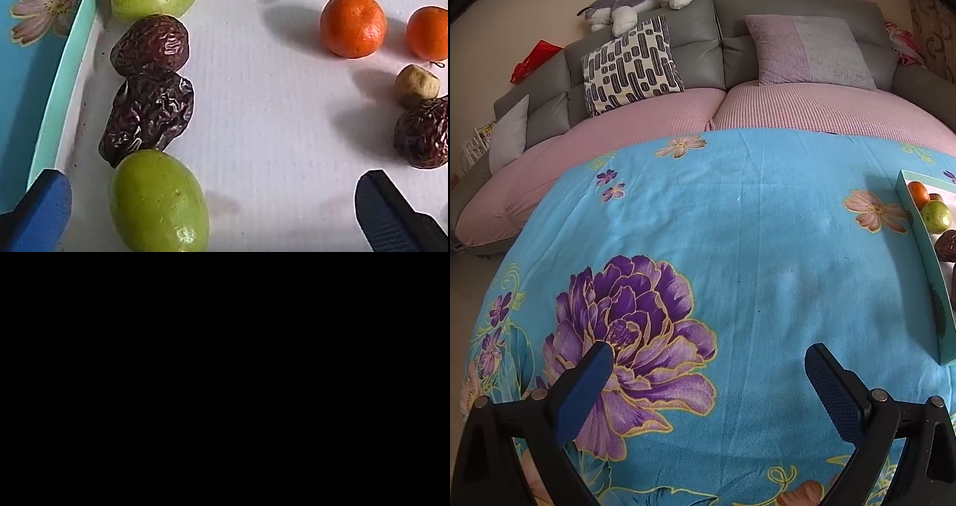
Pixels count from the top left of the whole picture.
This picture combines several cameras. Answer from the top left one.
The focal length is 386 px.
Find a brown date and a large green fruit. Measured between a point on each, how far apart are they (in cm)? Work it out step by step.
Brown date: at (151, 46), depth ~ 20.0 cm
Large green fruit: at (159, 207), depth ~ 13.8 cm
Offset across the image ~ 6.5 cm
Depth offset = 20.0 - 13.8 = 6.2 cm
Straight-line distance = sqrt(offset across the image**2 + depth offset**2) = sqrt(6.5**2 + 6.2**2) = 9.0 cm
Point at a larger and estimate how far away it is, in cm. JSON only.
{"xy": [355, 24], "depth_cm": 20.0}
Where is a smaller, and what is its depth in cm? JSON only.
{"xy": [434, 33], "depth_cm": 19.8}
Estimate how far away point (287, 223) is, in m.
0.17
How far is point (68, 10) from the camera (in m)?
0.26
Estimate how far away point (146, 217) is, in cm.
13.7
